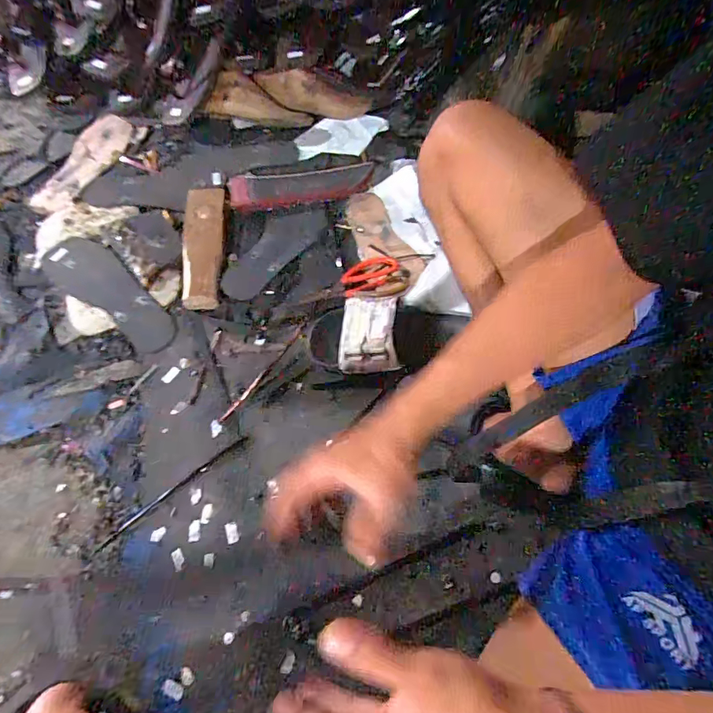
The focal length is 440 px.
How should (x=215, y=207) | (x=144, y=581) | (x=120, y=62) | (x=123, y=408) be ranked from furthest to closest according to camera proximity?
(x=120, y=62) → (x=215, y=207) → (x=123, y=408) → (x=144, y=581)

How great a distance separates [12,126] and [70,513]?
0.708 m

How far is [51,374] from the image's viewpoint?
635 millimetres

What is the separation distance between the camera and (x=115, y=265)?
68.1 cm

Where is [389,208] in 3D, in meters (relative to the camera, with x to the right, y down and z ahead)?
(0.055, -0.252, 0.747)

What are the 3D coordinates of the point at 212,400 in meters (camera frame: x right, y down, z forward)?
(-0.204, 0.063, 0.622)

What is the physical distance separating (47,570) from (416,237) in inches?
27.46

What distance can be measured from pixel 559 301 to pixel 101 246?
67.0 centimetres

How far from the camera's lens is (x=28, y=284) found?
2.224 feet

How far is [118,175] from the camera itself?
29.92 inches

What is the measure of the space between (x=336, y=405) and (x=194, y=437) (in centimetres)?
19.9

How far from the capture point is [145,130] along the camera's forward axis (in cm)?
81.5

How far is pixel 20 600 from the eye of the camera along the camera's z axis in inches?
21.29

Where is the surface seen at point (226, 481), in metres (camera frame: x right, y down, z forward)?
(-0.173, 0.166, 0.586)

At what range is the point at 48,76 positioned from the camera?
2.615 feet

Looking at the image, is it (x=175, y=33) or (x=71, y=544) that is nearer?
(x=71, y=544)

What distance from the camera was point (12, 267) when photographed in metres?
0.693

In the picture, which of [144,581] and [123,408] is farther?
[123,408]

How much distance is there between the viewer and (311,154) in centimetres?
81.8

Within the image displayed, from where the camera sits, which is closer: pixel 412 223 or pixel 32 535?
pixel 32 535

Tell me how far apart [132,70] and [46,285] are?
42.2 cm

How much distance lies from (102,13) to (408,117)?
55.3 cm

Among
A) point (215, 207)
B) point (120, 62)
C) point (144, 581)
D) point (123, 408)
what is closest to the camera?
point (144, 581)
